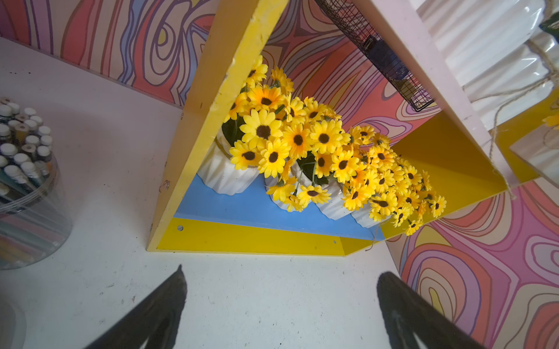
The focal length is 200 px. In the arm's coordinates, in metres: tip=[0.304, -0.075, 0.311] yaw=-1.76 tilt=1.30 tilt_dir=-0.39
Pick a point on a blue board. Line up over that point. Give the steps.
Blue board: pixel (249, 208)
Going straight down, the gripper lands at: (153, 340)
Error right in the picture ~ 0.050 m
Error up in the picture ~ 0.142 m
Picture right, in the arm's axes = (cos(yaw), sin(yaw)) = (cos(-1.76), sin(-1.76)) = (-0.188, -0.982)
Picture up, in the arm's axes = (-sin(yaw), cos(yaw)) = (0.982, -0.188)
Move = error right * picture right + error up * picture up = 0.050 * (-0.188, -0.982) + 0.142 * (0.982, -0.188) = (0.130, -0.076) m
Goal = tip + move = (0.304, -0.075) + (0.130, -0.076) = (0.434, -0.151) m
Length of the move = sqrt(0.130**2 + (-0.076)**2) = 0.151 m
Lined up already (within 0.02 m)? 0.151 >= 0.02, so no
